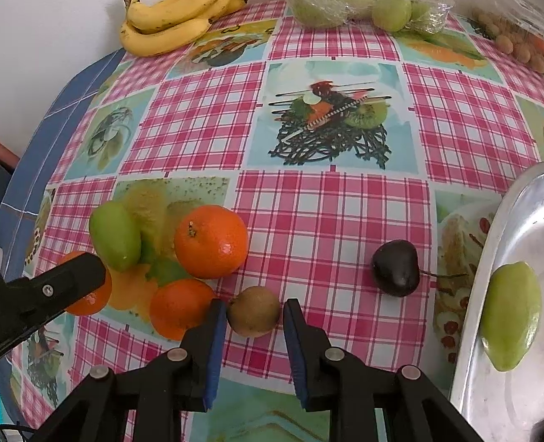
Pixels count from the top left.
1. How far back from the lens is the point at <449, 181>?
5 inches
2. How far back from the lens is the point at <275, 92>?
8 inches
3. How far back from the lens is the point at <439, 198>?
5 inches
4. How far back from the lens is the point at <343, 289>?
5 inches
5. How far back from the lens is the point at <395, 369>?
4 inches
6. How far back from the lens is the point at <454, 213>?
5 inches
